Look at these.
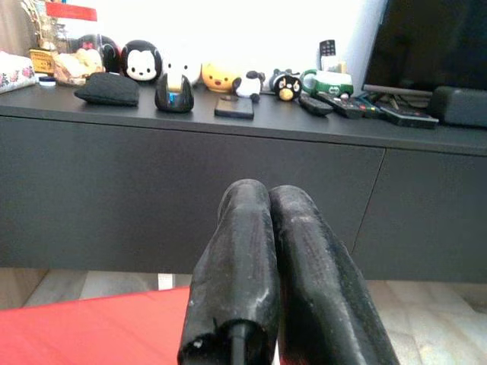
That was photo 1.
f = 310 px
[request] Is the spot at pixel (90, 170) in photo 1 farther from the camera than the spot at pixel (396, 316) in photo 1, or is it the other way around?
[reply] the spot at pixel (396, 316) in photo 1
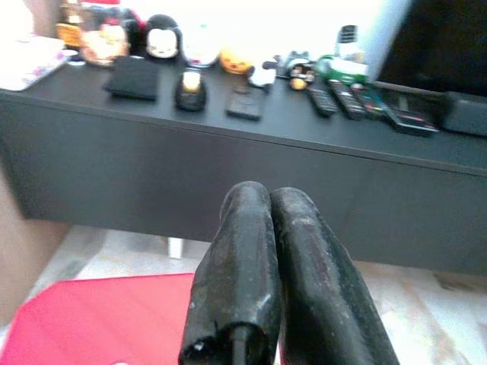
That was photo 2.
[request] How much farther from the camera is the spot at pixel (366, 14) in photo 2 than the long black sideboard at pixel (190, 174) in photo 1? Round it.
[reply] 11 inches
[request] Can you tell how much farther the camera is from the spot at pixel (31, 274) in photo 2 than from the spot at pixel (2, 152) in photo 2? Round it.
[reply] 10 inches
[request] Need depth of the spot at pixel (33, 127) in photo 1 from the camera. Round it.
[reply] 20 inches
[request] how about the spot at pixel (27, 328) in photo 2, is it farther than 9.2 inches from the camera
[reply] yes
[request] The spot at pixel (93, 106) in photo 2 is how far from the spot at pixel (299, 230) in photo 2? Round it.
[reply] 23 inches
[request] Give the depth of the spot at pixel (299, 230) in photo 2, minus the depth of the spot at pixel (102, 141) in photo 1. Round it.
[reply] -18 inches
